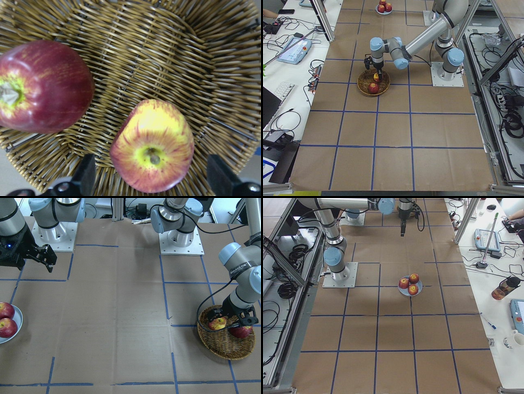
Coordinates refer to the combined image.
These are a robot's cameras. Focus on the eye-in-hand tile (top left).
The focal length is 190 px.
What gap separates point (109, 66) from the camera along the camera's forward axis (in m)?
0.202

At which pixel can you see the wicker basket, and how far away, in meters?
(163, 53), 0.197 meters

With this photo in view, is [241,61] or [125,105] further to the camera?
[125,105]

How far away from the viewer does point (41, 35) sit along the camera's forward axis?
187 millimetres

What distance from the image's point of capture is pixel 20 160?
0.192 m

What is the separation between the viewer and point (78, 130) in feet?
0.726

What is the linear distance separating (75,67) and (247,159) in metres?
0.170

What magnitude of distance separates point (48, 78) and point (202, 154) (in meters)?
0.171

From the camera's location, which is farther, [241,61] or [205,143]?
[205,143]

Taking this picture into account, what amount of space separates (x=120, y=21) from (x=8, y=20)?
99mm

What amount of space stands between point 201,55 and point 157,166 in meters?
0.118

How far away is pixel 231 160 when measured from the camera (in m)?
0.184

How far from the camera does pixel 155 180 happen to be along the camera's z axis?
148 millimetres

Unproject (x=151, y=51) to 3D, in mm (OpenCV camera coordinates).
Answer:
(18, -48, 197)

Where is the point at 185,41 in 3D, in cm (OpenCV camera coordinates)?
(5.2, -5.7, 19.2)

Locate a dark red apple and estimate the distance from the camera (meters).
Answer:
[43, 85], 0.125 meters

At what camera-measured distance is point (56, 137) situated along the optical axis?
0.732 ft

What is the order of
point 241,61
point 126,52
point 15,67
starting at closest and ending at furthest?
point 15,67
point 241,61
point 126,52

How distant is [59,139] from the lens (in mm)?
224
